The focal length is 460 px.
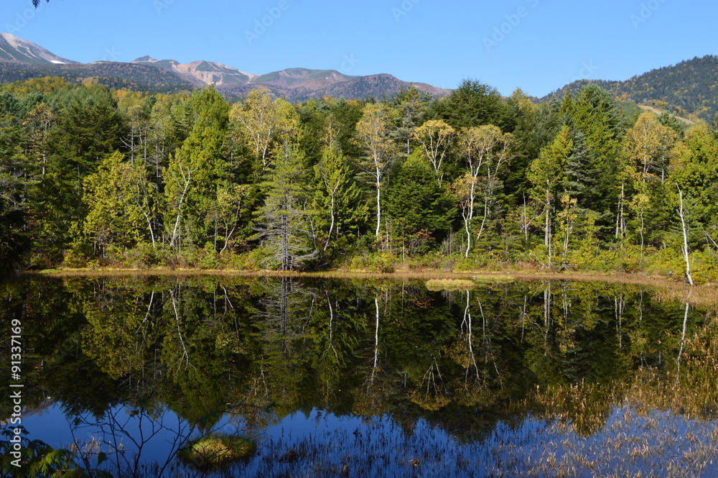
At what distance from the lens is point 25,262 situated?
4016 centimetres

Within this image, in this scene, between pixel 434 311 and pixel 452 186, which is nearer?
pixel 434 311

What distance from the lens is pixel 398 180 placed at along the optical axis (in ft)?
167

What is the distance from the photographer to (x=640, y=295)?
33.7m

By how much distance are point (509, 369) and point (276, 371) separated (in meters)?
7.96

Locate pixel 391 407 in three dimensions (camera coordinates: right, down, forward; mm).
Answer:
(868, 4464, 12336)

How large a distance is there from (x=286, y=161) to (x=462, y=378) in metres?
33.1

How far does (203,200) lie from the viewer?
48000 mm

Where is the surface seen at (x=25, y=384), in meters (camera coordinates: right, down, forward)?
(-9.45, 4.13, 13.16)

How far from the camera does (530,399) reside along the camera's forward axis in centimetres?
1295

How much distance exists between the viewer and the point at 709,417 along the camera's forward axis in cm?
1129

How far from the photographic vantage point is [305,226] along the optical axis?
1761 inches

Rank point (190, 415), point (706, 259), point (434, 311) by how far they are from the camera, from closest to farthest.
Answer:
1. point (190, 415)
2. point (434, 311)
3. point (706, 259)

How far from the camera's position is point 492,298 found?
105 ft

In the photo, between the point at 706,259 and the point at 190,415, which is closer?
the point at 190,415

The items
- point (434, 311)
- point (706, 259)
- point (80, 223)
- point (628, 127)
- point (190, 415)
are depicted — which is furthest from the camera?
point (628, 127)

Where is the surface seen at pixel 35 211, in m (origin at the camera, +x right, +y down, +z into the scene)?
(-30.31, -2.56, 43.50)

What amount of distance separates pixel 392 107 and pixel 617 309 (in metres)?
45.5

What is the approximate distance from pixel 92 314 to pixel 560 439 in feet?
73.1

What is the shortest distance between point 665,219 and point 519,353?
40.4 meters

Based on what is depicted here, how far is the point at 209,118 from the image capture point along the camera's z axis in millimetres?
54562

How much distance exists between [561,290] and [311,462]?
31.7 metres

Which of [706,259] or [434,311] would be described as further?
[706,259]
